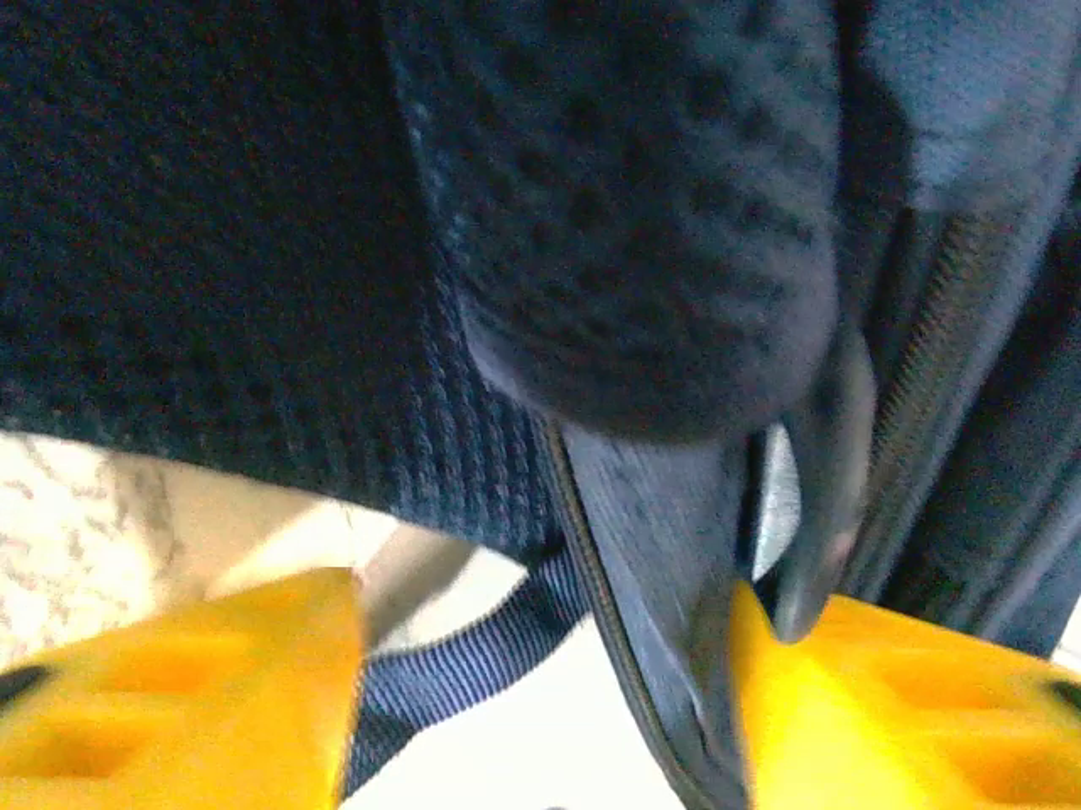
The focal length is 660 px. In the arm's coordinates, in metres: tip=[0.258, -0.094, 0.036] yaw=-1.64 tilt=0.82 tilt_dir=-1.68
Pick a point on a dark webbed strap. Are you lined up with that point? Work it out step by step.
Dark webbed strap: at (448, 684)
Where the gripper would land if lowered vertically: (544, 608)
Gap right in the image ≈ -0.008 m
Gap up in the image ≈ -0.024 m
Image right, in the arm's axes = (cos(yaw), sin(yaw)) = (cos(-1.64), sin(-1.64)) = (-0.069, -0.998)
Image up, in the arm's axes = (-sin(yaw), cos(yaw)) = (0.998, -0.069)
Move = gap right × image right + gap up × image up = -0.008 × (-0.069, -0.998) + (-0.024) × (0.998, -0.069) = (-0.023, 0.010) m
New position = tip + move = (0.258, -0.094) + (-0.023, 0.010) = (0.235, -0.084) m
Length of the move = √((-0.023)² + 0.010²) = 0.025 m
Lined up (within 0.02 m)? 0.025 ≥ 0.02, so no
